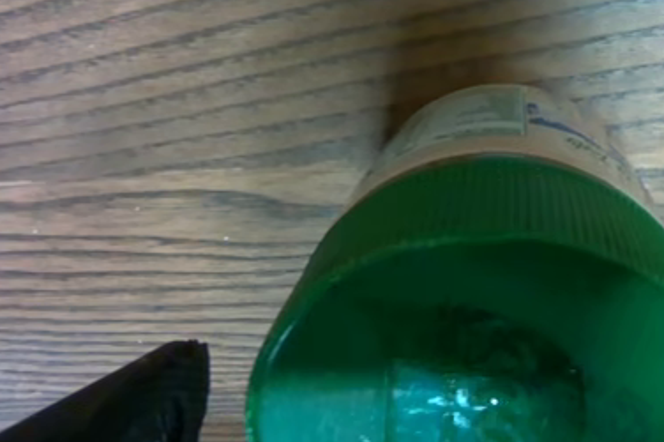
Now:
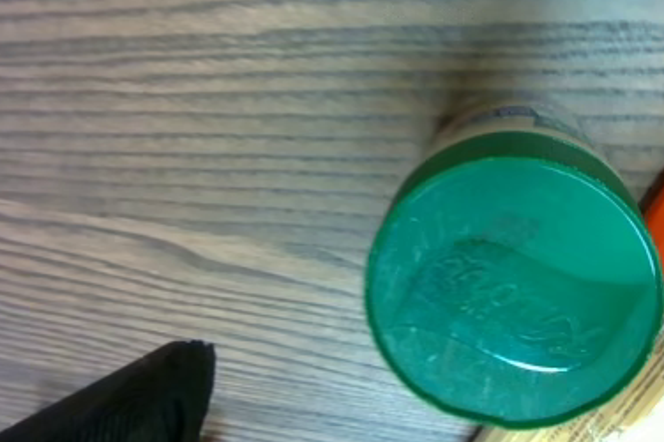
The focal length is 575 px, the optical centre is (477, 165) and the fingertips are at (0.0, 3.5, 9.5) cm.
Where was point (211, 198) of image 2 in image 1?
[278, 115]
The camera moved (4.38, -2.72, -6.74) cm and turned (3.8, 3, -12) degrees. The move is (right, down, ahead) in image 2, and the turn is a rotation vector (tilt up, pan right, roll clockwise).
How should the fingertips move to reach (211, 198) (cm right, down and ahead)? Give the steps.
In image 1: (278, 115)
Lens distortion: small
Corrected for the turn = (278, 115) rotated by (-3.8, -3, 12) degrees = (256, 108)
Shift in y = 108 - 198 = -90 px
Pixels from centre = 108 - 165 = -57 px
Depth = (focal length * move down - pixels from centre * move ahead) / shift = (575 * (-2.72) - (-57) * (-6.74)) / (-90) = (-1564 - 384.18) / (-90) = -1948.18 / (-90) = 21.6 cm
Right of the camera = (x - centre x) * depth / focal length = (211 - 477) * 21.6 / 575 = -10.0 cm
Down from the camera = (y - centre y) * depth / focal length = (198 - 165) * 21.6 / 575 = 1.2 cm
From the fingertips = (right, down, depth) - fingertips = (-10.0, 1.2, 21.6) - (0.0, 3.5, 9.5) = (-10.0, -2.3, 12.1) cm
Between the fingers? no
